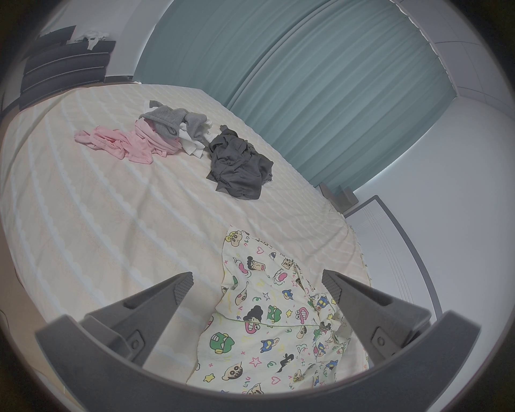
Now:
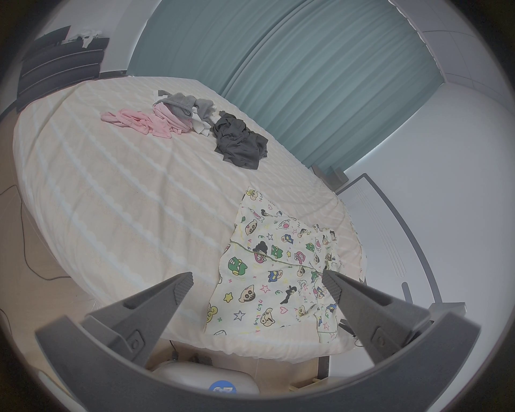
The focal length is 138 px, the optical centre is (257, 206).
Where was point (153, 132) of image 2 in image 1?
[129, 156]
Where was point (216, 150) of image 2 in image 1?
[209, 176]
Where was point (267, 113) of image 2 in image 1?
[274, 128]
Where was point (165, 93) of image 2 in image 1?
[157, 105]
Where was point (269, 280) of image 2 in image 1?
[262, 351]
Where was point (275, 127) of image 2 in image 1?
[282, 143]
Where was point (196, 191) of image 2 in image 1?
[173, 243]
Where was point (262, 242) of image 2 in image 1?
[257, 306]
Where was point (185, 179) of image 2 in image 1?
[160, 224]
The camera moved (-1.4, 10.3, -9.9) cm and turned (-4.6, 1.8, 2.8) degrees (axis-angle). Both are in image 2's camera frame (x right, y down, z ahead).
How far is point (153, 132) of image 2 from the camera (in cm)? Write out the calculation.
In image 1: (129, 156)
Lens distortion: too large to triangulate
Estimated depth ≈ 34.3 cm
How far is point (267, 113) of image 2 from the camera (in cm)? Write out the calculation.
In image 1: (274, 128)
Lens distortion: too large to triangulate
Estimated depth ≈ 136.1 cm
